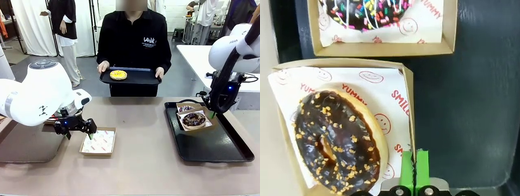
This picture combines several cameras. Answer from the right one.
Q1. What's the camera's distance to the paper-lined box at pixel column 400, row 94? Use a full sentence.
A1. In this image, the depth of the paper-lined box at pixel column 400, row 94 is roughly 0.147 m.

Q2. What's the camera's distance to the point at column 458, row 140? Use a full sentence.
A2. In this image, the depth of the point at column 458, row 140 is roughly 0.261 m.

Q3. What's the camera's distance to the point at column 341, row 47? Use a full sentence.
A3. In this image, the depth of the point at column 341, row 47 is roughly 0.216 m.

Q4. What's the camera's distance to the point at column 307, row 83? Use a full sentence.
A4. In this image, the depth of the point at column 307, row 83 is roughly 0.162 m.

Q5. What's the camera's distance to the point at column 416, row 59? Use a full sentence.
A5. In this image, the depth of the point at column 416, row 59 is roughly 0.231 m.

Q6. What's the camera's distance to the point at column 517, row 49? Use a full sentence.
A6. In this image, the depth of the point at column 517, row 49 is roughly 0.207 m.

